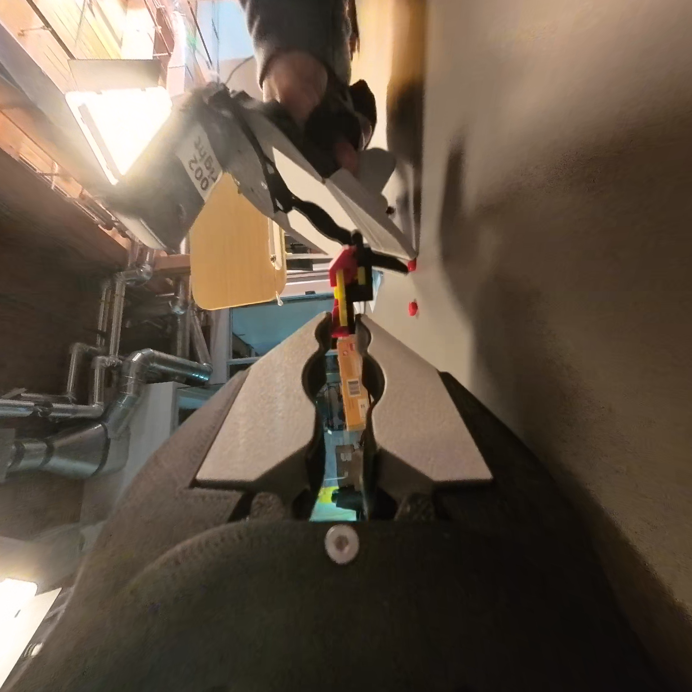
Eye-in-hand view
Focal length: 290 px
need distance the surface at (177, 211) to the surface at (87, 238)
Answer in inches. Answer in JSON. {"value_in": 135.8}
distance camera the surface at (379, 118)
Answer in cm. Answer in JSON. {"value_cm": 24.4}
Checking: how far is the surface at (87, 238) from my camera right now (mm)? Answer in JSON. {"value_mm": 2651}
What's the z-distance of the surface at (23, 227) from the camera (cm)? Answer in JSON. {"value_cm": 219.4}
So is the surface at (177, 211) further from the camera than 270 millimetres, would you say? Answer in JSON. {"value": false}
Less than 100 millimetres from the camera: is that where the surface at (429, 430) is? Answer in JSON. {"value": true}
